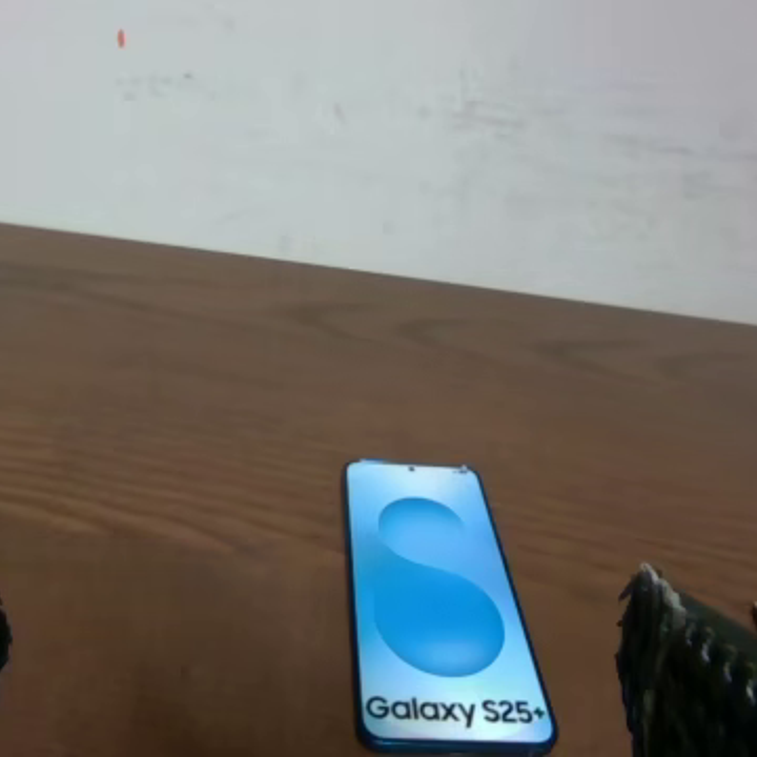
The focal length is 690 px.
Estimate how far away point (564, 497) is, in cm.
37.8
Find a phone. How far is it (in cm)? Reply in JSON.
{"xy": [453, 697], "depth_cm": 25.8}
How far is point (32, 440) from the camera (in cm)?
36.9
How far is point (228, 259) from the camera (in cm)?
60.1
